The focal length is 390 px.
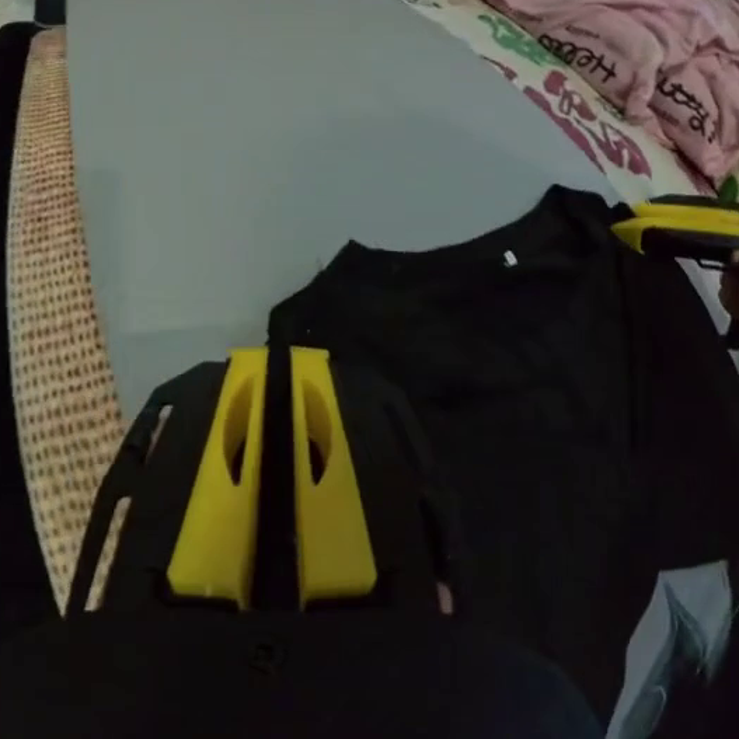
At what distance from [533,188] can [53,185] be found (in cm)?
50.1

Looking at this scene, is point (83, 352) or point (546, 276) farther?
point (546, 276)

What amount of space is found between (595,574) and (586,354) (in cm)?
18.1

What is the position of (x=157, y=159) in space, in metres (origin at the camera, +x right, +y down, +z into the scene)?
(-0.187, -0.195, 0.291)

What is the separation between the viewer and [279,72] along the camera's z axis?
1.254 feet

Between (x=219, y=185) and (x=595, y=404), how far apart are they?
0.371 m

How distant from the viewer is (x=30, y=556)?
0.165m

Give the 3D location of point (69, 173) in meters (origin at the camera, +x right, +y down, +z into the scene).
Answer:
(-0.270, -0.184, 0.262)

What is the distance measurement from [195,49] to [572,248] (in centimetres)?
51.4

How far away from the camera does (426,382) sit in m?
0.268

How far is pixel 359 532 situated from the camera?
7.2 centimetres

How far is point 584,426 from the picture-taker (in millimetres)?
303

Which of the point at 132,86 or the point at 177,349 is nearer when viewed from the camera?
the point at 177,349

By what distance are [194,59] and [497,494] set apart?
56.3cm

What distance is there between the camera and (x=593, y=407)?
1.028 ft

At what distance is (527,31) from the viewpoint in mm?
714

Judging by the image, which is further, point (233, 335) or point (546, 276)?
point (546, 276)

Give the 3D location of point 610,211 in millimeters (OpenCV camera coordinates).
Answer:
(295, -176, 407)

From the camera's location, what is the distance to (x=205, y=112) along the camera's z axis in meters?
0.328

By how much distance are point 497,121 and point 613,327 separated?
0.303 meters

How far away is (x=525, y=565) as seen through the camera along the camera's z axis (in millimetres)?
252
